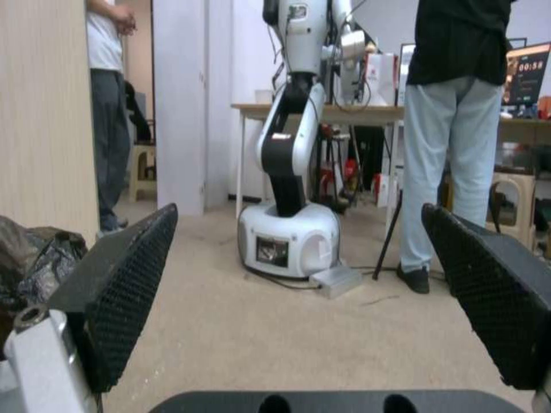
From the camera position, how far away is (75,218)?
1255mm

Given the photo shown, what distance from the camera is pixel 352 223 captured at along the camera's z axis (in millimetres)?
2151

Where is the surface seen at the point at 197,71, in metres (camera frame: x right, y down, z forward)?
(-0.581, -0.740, 2.042)

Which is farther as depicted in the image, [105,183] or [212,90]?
[212,90]

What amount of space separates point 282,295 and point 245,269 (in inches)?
10.70

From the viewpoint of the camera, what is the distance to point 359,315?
3.439ft

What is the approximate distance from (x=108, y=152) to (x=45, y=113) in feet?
1.304

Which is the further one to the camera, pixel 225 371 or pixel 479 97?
pixel 479 97

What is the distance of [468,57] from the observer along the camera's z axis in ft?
3.578

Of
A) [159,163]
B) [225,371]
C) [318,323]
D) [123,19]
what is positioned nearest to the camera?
[225,371]

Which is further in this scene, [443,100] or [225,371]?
[443,100]

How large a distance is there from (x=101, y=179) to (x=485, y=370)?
1.781m

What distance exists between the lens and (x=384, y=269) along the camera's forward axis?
1.442m

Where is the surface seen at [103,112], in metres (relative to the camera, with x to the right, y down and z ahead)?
(-0.894, -0.366, 1.429)

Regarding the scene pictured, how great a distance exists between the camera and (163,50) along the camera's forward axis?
2.043 metres

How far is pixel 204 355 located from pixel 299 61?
1.100 m

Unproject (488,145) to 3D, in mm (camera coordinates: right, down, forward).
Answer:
(880, -193, 1170)

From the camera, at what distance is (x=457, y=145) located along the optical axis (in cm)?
122.0

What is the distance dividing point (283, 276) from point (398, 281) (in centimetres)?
54.6

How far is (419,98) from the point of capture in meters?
1.208

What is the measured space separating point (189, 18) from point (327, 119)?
1.127 meters

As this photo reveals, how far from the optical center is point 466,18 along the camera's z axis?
107.2cm

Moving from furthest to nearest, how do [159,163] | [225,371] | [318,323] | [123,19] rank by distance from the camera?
[159,163] > [123,19] > [318,323] > [225,371]
